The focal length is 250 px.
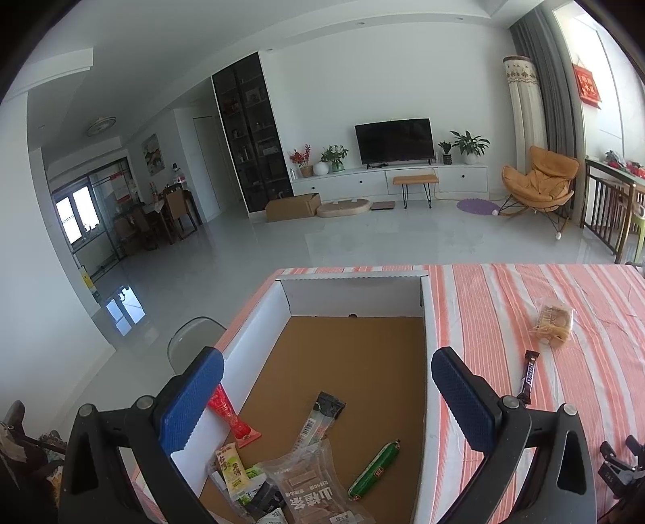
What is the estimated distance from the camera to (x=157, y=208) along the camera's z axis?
10.027 feet

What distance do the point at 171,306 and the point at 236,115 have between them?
2590mm

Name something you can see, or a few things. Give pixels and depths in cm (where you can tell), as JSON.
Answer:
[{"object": "green sausage", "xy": [375, 468], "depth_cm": 23.5}, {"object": "slim dark-topped pack", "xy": [325, 417], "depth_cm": 32.1}, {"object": "red pack", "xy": [232, 419], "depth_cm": 27.8}, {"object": "bagged bread loaf", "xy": [554, 327]}, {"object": "white-walled box", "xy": [427, 363]}, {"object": "yellow-green pack", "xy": [232, 468], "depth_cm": 24.2}]

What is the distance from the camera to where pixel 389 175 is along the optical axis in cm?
256.2

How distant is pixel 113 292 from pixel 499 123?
5318mm

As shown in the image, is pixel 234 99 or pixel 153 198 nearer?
pixel 234 99

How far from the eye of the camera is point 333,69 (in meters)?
2.188

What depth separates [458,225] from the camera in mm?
1921

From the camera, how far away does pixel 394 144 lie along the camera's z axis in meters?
2.470

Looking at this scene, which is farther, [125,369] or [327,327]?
[125,369]

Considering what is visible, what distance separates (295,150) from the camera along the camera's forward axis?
9.360 ft

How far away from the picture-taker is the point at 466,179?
2.281 meters

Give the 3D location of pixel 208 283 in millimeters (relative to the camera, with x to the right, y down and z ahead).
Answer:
(-1056, 62, 2051)

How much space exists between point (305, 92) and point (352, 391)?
10.566ft

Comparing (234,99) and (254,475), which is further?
(234,99)

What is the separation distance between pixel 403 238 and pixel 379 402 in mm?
1758

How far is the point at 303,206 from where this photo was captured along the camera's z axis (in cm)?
276.2

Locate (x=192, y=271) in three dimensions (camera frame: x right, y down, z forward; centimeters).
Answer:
(-142.8, -5.1, 236.6)
